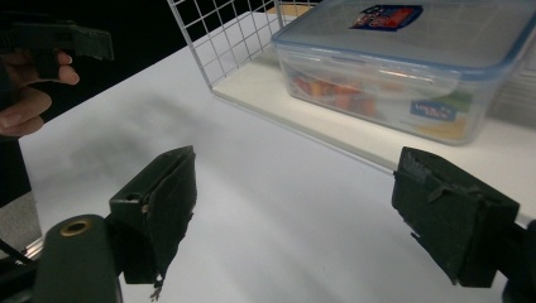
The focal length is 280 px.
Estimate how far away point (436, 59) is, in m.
0.17
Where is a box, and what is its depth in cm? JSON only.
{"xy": [405, 63], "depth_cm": 18.2}
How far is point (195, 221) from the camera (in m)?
0.24
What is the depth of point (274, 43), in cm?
26.2
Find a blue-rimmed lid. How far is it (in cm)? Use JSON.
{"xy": [465, 37], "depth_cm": 18.4}
